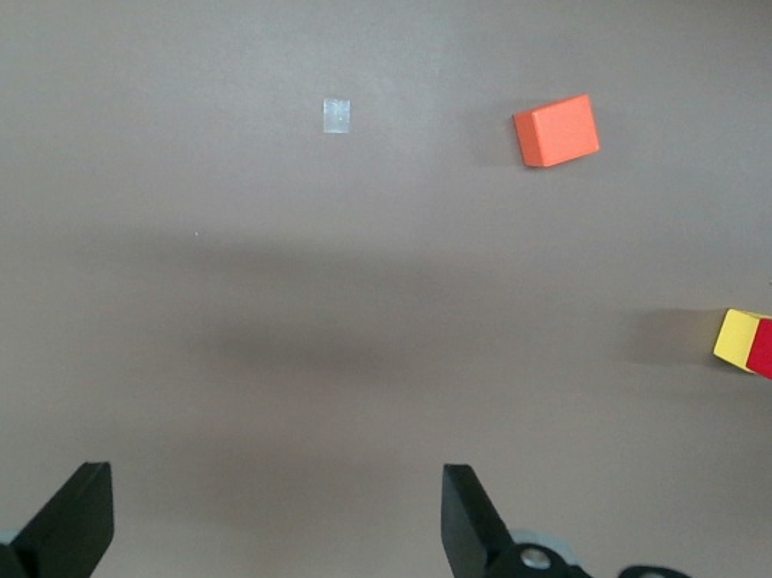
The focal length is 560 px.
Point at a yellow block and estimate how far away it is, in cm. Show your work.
Location: (738, 330)
Endpoints: (731, 362), (747, 313)
Size in pixels = √((747 - 731)² + (362 - 313)²) = 52 px
Physical size ≈ 4.9 cm
Distance = focal length · physical size / size in pixels = 560 · 4.9 / 52 = 52.8 cm
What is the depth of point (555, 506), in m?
0.587
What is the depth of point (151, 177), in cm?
52.8
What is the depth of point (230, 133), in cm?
52.0
